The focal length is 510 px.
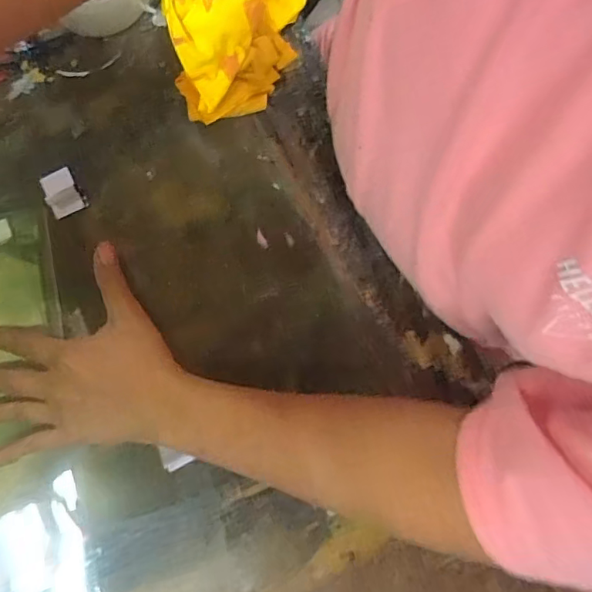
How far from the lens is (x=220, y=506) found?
0.457 meters

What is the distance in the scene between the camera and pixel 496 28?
231mm

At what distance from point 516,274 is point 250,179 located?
0.241m

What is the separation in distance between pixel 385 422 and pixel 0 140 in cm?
38.6

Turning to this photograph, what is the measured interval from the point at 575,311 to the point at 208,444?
9.54 inches

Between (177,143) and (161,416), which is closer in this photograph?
(161,416)

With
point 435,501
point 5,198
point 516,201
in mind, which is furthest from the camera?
point 5,198

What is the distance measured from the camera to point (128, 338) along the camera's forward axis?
0.395m

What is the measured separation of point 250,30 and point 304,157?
0.121 meters

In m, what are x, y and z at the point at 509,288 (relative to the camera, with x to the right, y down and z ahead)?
(0.109, -0.008, 0.297)

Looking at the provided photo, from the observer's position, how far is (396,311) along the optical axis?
1.572 ft

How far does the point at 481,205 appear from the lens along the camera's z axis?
291 millimetres

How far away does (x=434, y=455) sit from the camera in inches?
14.82

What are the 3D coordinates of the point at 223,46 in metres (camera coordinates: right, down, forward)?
(-0.059, -0.209, 0.394)

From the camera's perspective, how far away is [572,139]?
0.764ft

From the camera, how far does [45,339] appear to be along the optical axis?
0.396 m

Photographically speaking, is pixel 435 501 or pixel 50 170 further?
pixel 50 170

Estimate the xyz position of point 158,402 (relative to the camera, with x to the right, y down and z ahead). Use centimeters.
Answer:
(-10.4, 7.6, 38.7)

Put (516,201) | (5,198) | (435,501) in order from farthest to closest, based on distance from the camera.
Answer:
(5,198) → (435,501) → (516,201)

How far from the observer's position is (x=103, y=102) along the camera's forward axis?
417 mm

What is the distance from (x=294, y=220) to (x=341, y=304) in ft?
0.279

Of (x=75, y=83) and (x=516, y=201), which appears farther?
(x=75, y=83)
